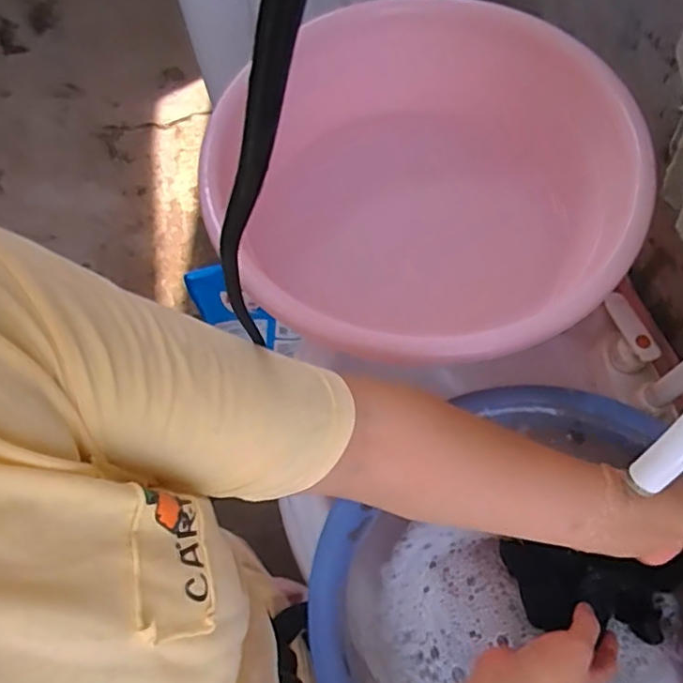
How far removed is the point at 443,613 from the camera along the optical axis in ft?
1.801

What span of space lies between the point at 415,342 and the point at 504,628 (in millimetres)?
277

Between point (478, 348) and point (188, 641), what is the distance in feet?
1.089

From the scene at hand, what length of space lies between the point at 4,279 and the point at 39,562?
0.304ft

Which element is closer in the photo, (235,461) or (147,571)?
(147,571)

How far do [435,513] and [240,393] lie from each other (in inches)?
6.53

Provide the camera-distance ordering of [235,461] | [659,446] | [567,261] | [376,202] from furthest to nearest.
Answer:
[376,202] → [567,261] → [659,446] → [235,461]

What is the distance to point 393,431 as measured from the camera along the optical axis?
34.0cm

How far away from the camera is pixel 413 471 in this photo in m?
0.345

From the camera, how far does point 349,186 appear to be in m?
0.711

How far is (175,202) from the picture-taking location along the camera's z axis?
5.663 feet

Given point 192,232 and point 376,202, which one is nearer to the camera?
point 376,202

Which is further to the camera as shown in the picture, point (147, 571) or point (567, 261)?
point (567, 261)

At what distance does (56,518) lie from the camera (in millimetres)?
199

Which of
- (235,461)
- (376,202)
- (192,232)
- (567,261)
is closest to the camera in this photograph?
(235,461)

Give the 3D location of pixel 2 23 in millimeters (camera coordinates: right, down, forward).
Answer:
(-1127, -1045, 2104)

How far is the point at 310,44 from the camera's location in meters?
0.661

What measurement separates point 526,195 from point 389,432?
17.57 inches

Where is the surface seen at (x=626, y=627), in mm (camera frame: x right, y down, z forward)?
(253, 255, 525)

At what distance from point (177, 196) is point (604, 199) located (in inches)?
52.41

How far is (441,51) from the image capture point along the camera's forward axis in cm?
67.5

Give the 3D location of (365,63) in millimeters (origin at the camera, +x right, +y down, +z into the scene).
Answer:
(26, -298, 682)

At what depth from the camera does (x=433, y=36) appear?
2.205 feet
